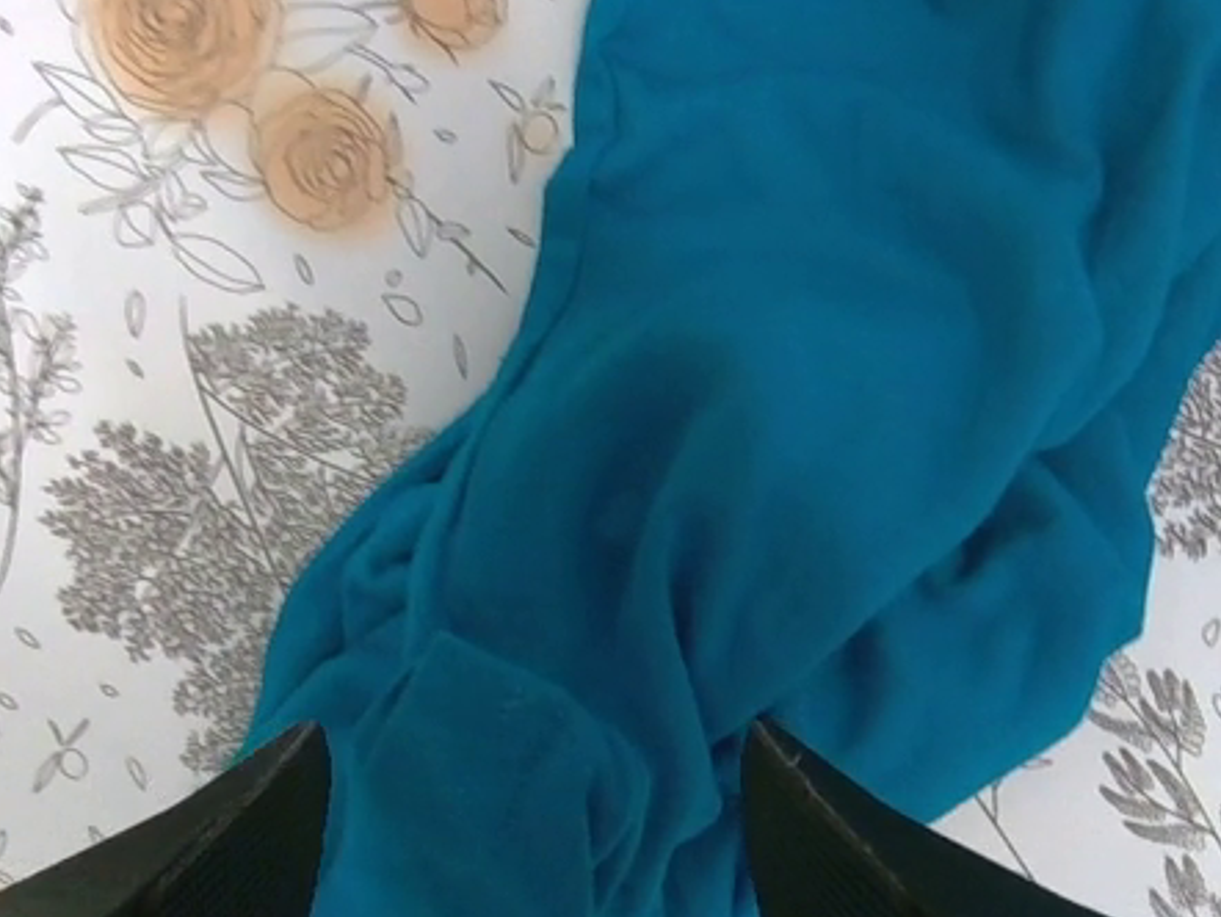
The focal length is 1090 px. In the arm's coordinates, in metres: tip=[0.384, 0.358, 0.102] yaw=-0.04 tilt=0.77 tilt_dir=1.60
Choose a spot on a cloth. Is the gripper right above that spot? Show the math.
Cloth: at (912, 208)
Spot straight below the gripper: (539, 723)
Offset right in the picture ≈ 0.062 m
Offset up in the picture ≈ 0.084 m
Picture right, in the arm's axes = (cos(yaw), sin(yaw)) = (cos(-0.04), sin(-0.04)) = (0.999, -0.040)
Picture up, in the arm's axes = (-sin(yaw), cos(yaw)) = (0.040, 0.999)
Move = offset right · picture right + offset up · picture up = 0.062 · (0.999, -0.040) + 0.084 · (0.040, 0.999) = (0.065, 0.081) m
New position = tip + move = (0.384, 0.358) + (0.065, 0.081) = (0.449, 0.439) m
Length of the move = √(0.065² + 0.081²) = 0.104 m
Lined up (within 0.02 m)? 0.104 ≥ 0.02, so no
